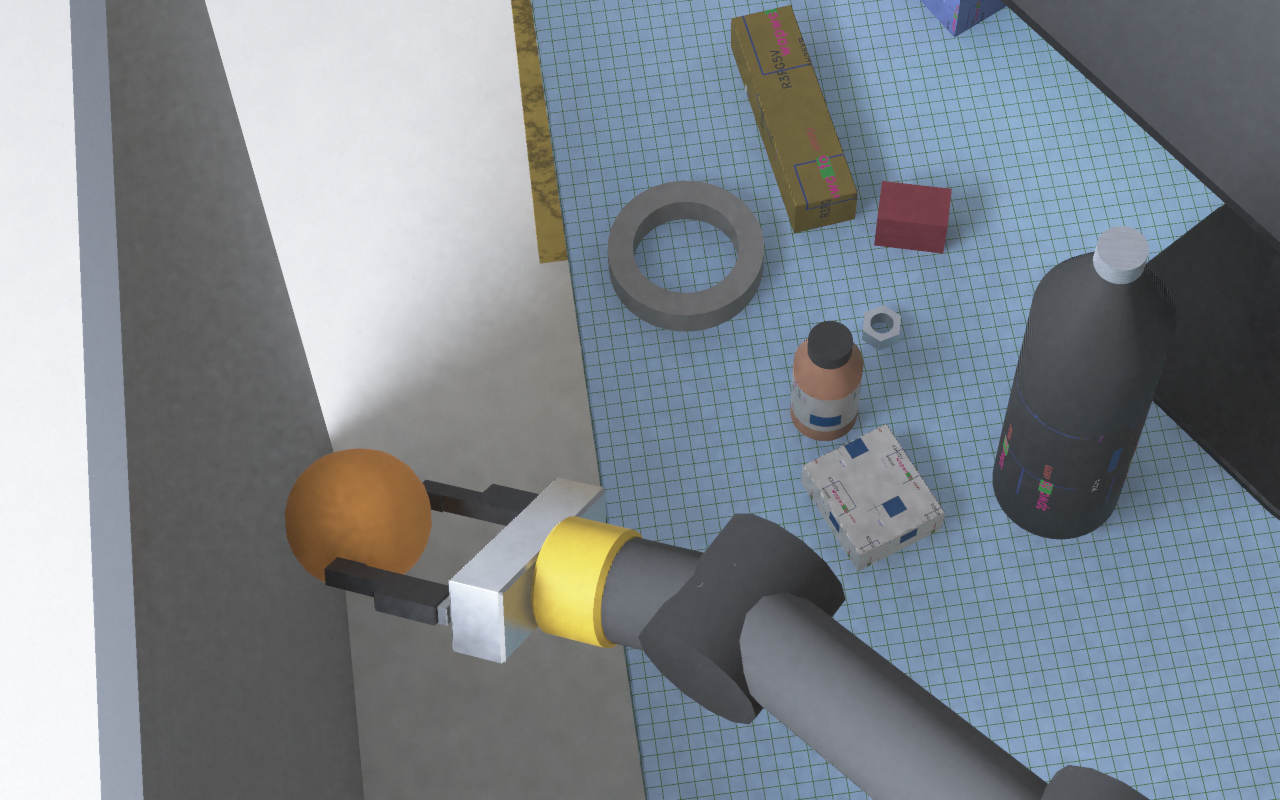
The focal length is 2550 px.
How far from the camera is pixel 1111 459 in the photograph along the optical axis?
1.633 m

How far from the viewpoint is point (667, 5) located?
1.947 metres

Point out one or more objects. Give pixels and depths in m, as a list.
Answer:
- bottle (1083, 387): 1.542 m

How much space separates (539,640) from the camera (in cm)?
253.2

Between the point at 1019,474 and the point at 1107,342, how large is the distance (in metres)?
0.191

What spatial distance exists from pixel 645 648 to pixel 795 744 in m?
0.327

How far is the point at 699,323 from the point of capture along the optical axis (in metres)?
1.806

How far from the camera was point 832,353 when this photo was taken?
1.687 metres

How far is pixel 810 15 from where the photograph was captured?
6.365 feet

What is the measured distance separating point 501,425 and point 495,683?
28.6 cm

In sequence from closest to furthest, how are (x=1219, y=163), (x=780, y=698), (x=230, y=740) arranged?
(x=780, y=698)
(x=230, y=740)
(x=1219, y=163)

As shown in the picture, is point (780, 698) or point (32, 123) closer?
point (780, 698)

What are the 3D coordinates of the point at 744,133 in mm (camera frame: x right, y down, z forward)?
(78, -198, 1891)

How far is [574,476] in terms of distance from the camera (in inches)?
102.99

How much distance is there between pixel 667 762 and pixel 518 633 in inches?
12.41

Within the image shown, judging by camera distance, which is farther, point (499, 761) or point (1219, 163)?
point (499, 761)

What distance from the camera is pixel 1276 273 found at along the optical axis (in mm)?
1725

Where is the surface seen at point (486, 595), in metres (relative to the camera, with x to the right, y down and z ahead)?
(-0.082, 0.104, 1.358)
